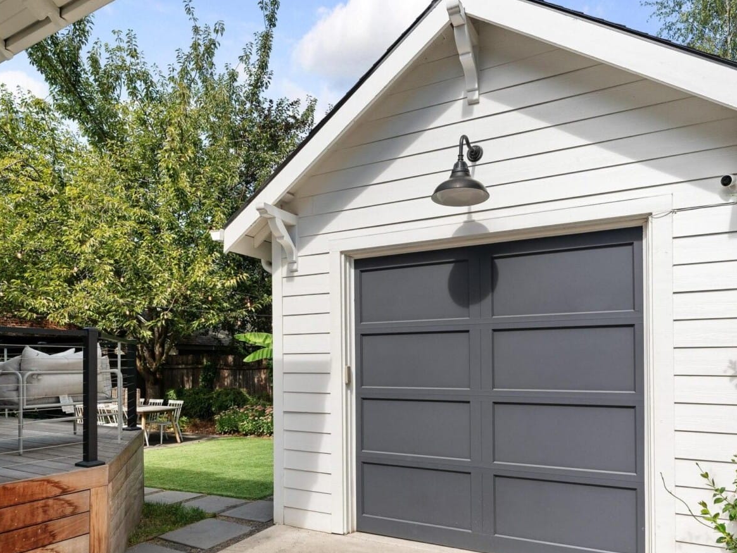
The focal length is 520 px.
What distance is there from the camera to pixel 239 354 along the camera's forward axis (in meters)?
12.4

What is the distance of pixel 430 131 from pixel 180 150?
318 inches

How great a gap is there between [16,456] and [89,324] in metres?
7.55

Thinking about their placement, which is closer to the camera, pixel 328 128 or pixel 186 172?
pixel 328 128

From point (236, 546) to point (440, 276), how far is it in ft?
8.92

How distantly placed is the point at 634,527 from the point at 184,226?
9636mm

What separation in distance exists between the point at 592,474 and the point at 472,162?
2.41 meters

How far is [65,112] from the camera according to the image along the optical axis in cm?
1379

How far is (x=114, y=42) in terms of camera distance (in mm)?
13738

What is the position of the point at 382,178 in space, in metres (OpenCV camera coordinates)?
(0.12, -0.80, 4.45)

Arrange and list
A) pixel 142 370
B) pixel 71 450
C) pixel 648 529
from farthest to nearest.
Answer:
pixel 142 370
pixel 71 450
pixel 648 529

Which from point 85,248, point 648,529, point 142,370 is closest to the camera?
point 648,529

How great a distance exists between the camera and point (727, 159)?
327cm

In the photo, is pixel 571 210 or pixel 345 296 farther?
pixel 345 296

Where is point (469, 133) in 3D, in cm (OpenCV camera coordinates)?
(77, -108, 411)

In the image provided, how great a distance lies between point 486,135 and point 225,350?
10.1 m

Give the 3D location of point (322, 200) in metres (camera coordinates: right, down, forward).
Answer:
(-0.40, -0.66, 4.72)

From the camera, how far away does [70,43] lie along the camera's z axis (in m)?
13.7

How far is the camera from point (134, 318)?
34.3 feet

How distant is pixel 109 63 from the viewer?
13700 mm

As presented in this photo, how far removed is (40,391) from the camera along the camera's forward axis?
3.41 meters

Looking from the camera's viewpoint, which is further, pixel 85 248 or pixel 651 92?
pixel 85 248

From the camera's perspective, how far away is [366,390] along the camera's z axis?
4.46 meters
